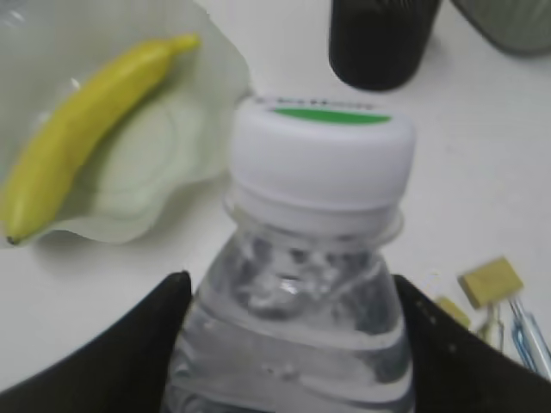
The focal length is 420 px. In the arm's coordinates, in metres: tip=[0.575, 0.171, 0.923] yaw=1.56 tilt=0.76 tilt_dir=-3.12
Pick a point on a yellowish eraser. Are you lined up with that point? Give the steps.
Yellowish eraser: pixel (492, 283)
Where the gripper would land if lowered vertically: (287, 343)
Error right in the picture ~ 0.128 m
Error up in the picture ~ 0.035 m
Picture right, in the arm's axes = (cos(yaw), sin(yaw)) = (cos(1.56), sin(1.56)) = (0.011, 1.000)
Picture up, in the arm's axes = (-sin(yaw), cos(yaw)) = (-1.000, 0.011)
Move = error right * picture right + error up * picture up = 0.128 * (0.011, 1.000) + 0.035 * (-1.000, 0.011) = (-0.034, 0.128) m
New position = tip + move = (0.575, 0.171) + (-0.034, 0.128) = (0.541, 0.299) m
Distance to move = sqrt((-0.034)**2 + 0.128**2) = 0.132 m
Lined up (within 0.02 m)? 0.132 >= 0.02, so no
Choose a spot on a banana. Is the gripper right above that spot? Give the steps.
Banana: pixel (39, 182)
Where the gripper would land if lowered vertically: (287, 343)
Error right in the picture ~ -0.154 m
Error up in the picture ~ 0.091 m
Picture right, in the arm's axes = (cos(yaw), sin(yaw)) = (cos(1.56), sin(1.56)) = (0.011, 1.000)
Picture up, in the arm's axes = (-sin(yaw), cos(yaw)) = (-1.000, 0.011)
Move = error right * picture right + error up * picture up = -0.154 * (0.011, 1.000) + 0.091 * (-1.000, 0.011) = (-0.093, -0.153) m
New position = tip + move = (0.575, 0.171) + (-0.093, -0.153) = (0.482, 0.018) m
Distance to move = sqrt((-0.093)**2 + (-0.153)**2) = 0.179 m
Lined up (within 0.02 m)? 0.179 >= 0.02, so no
